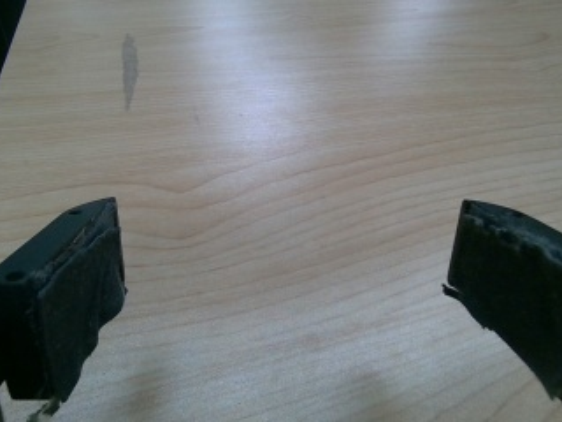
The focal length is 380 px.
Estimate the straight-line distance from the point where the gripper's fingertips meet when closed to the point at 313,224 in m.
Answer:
0.044

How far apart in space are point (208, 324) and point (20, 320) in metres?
0.070

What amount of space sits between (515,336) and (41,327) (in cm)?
9.0

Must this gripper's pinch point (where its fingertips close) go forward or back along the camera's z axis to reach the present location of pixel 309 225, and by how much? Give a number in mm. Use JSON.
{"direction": "forward", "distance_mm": 41}

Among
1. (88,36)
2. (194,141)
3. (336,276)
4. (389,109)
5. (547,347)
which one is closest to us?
(547,347)

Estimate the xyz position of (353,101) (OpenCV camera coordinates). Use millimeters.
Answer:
(40, -62, 219)

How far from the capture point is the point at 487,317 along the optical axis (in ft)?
0.292

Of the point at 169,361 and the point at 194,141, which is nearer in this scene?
the point at 169,361

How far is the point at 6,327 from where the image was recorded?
0.059m

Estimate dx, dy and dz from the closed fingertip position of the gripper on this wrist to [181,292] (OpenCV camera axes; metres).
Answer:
(-0.034, 0.021, 0.016)

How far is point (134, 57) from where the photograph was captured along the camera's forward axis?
9.11 inches

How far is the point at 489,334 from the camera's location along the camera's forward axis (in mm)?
132

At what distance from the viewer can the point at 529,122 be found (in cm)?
22.0

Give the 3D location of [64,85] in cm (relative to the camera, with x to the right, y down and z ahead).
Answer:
(-12.3, -7.1, 20.5)

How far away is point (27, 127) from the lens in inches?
7.03

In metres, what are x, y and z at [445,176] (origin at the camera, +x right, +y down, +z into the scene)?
(0.075, -0.016, 0.183)

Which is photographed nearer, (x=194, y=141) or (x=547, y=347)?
(x=547, y=347)

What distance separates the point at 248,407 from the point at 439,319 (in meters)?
0.070

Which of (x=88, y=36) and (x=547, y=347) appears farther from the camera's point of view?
(x=88, y=36)

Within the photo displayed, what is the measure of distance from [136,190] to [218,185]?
3.5cm

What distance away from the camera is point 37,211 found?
0.477 ft

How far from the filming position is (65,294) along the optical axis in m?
0.067

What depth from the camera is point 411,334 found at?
129 mm

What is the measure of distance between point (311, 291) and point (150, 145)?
4.09 inches

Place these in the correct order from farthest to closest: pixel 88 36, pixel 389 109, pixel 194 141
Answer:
pixel 88 36
pixel 389 109
pixel 194 141

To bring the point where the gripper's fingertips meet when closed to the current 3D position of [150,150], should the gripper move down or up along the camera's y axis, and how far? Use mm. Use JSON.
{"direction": "up", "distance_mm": 36}

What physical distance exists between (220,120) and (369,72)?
10.5cm
